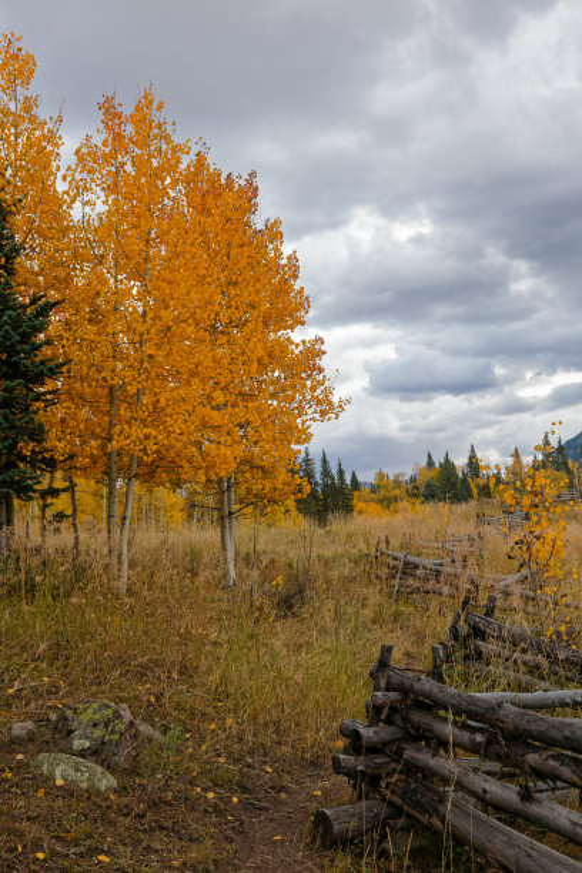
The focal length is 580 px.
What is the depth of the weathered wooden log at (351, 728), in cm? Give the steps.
Opposite edges: (339, 727), (365, 727)
Actual size ≈ 24.0 cm
Apparent size = 365 − 339 = 26 px
Depth = focal length × actual size ÷ apparent size = 580 × 24.0 ÷ 26 = 535.4 cm
